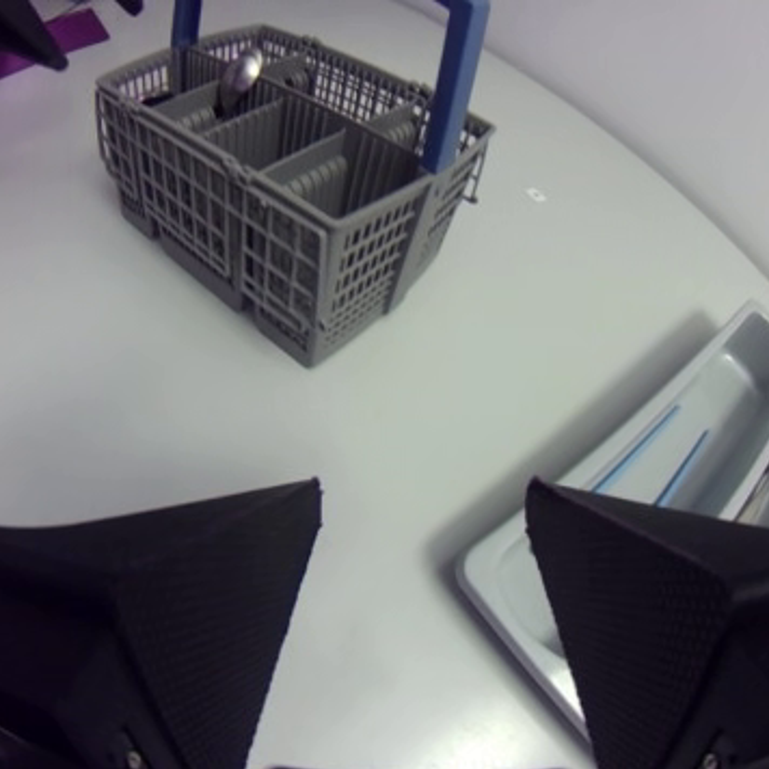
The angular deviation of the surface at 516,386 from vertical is 90 degrees.
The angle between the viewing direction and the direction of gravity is 33 degrees.
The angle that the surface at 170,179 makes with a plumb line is 1 degree.
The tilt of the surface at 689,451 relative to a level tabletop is 2 degrees.
